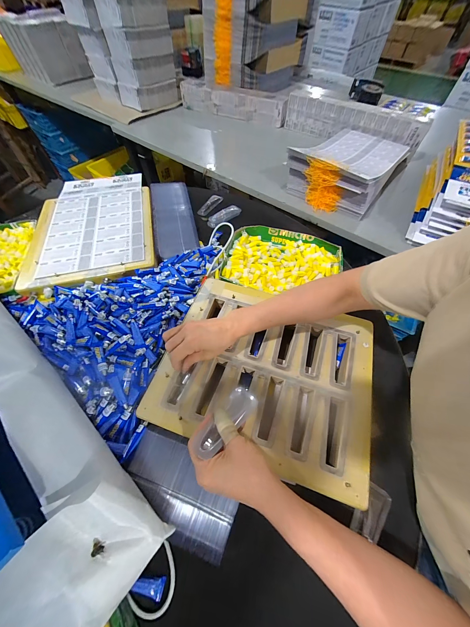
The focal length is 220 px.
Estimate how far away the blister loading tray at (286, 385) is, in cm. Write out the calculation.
Edge pixels: (138, 405), (369, 496)
Actual size ≈ 43.7 cm
Apparent size = √((369 - 138)² + (496 - 405)²) = 248 px
Distance = focal length × actual size / apparent size = 220 × 43.7 / 248 = 38.8 cm
